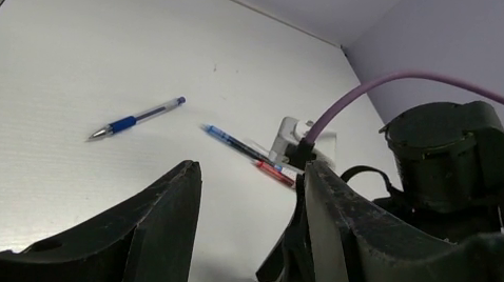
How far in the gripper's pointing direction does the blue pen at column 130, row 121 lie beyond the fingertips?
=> 17.4 centimeters
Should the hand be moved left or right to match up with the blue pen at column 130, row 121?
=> left
